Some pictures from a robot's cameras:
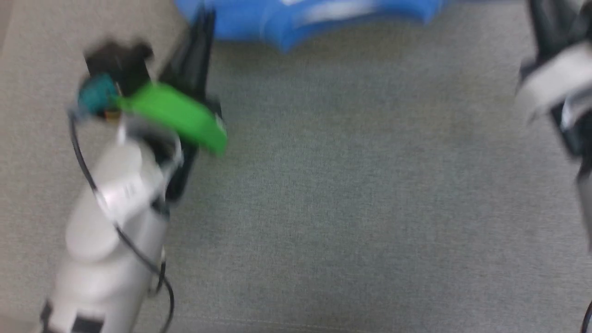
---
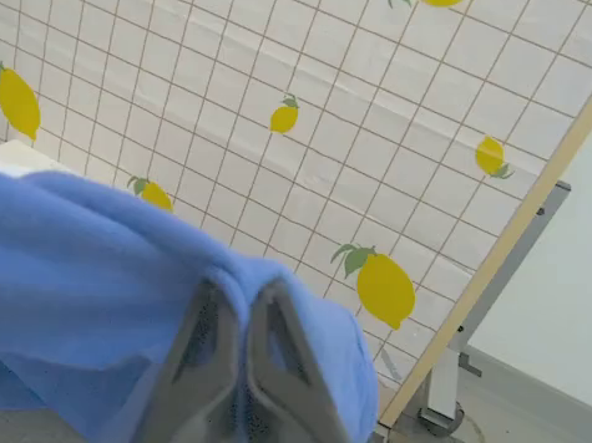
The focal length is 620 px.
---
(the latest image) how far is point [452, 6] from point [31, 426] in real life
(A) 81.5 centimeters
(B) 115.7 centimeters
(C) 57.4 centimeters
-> (C) 57.4 centimeters
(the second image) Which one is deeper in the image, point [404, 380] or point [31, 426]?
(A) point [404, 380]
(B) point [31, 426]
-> (A) point [404, 380]
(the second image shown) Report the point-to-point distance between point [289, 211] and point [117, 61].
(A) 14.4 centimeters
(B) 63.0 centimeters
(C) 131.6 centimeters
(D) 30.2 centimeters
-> (D) 30.2 centimeters
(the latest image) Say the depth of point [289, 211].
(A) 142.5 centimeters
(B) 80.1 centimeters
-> (B) 80.1 centimeters
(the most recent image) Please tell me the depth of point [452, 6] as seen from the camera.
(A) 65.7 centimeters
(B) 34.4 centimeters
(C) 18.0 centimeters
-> (A) 65.7 centimeters
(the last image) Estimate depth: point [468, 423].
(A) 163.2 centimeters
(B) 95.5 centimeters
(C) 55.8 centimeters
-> (B) 95.5 centimeters
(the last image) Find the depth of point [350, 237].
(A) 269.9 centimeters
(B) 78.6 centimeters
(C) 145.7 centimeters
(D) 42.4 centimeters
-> (B) 78.6 centimeters
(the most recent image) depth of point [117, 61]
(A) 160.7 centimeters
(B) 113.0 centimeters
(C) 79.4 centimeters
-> (C) 79.4 centimeters
